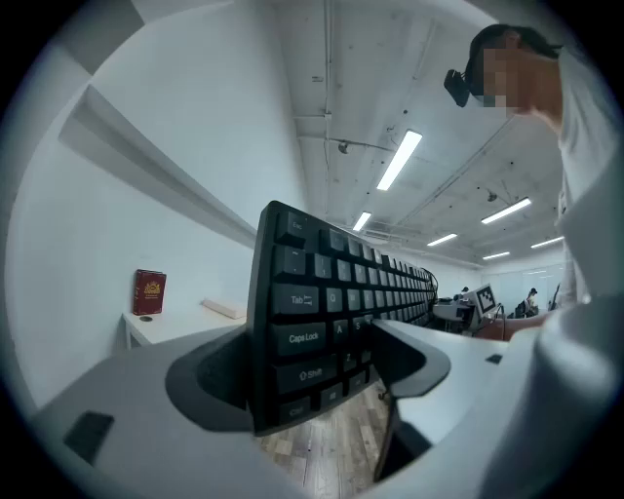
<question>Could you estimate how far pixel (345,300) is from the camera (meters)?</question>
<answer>0.104m.</answer>
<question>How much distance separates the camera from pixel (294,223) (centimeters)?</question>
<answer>10.0cm.</answer>
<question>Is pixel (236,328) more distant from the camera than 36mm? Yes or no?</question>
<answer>Yes.</answer>
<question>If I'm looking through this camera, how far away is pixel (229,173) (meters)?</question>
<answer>0.751m.</answer>
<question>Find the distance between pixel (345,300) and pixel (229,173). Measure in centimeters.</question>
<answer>95.3cm.</answer>
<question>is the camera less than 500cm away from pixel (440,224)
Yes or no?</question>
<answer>Yes.</answer>
